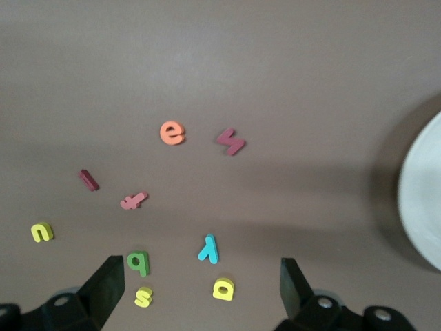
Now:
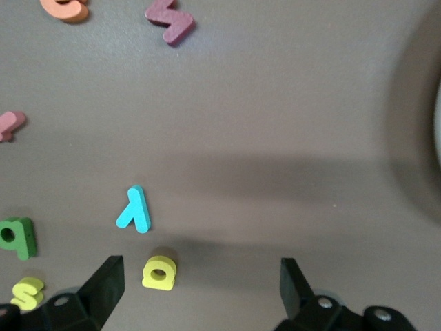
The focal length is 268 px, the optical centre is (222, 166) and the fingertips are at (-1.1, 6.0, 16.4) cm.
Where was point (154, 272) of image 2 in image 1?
[220, 288]
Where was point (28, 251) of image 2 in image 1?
[146, 272]
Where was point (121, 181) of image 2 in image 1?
[201, 232]
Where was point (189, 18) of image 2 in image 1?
[242, 141]
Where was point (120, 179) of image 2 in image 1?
[200, 230]
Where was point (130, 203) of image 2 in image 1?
[206, 245]
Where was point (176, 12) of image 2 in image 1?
[235, 138]
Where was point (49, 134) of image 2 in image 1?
[160, 204]
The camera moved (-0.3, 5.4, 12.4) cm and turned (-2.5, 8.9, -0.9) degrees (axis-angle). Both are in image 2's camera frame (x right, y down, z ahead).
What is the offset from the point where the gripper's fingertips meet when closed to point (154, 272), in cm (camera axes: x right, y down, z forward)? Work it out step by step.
In image 1: (220, 288)
Lens distortion: small
Without the rotation = (220, 288) rotated by (2.5, -8.9, 0.9) degrees = (177, 275)
Shift in x = 177 - 154 = 23 px
Pixels from centre = 177 - 222 = -45 px
Depth = (focal length * move right - pixels from centre * move ahead) / shift = (268 * (-0.3) - (-45) * 12.4) / 23 = (-80.4 - (-558)) / 23 = 477.6 / 23 = 20.8 cm
Right of the camera = (x - centre x) * depth / focal length = (154 - 222) * 20.8 / 268 = -5.3 cm
Down from the camera = (y - centre y) * depth / focal length = (272 - 166) * 20.8 / 268 = 8.2 cm
From the fingertips = (right, down, depth) - fingertips = (-5.3, 8.2, 20.8) - (-1.1, 6.0, 16.4) = (-4.2, 2.2, 4.4) cm
Is that point where the fingertips would close? no
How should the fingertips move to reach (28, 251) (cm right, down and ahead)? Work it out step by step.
In image 1: (146, 272)
Lens distortion: small
Without the rotation = (146, 272) rotated by (2.5, -8.9, 0.9) degrees = (99, 263)
Shift in x = 99 - 28 = 71 px
Pixels from centre = 99 - 222 = -123 px
Depth = (focal length * move right - pixels from centre * move ahead) / shift = (268 * (-0.3) - (-123) * 12.4) / 71 = (-80.4 - (-1525.2)) / 71 = 1444.8 / 71 = 20.3 cm
Right of the camera: about -14.9 cm
Down from the camera: about 6.5 cm
From the fingertips = (right, down, depth) - fingertips = (-14.9, 6.5, 20.3) - (-1.1, 6.0, 16.4) = (-13.8, 0.5, 3.9) cm
Is that point where the fingertips would close? no
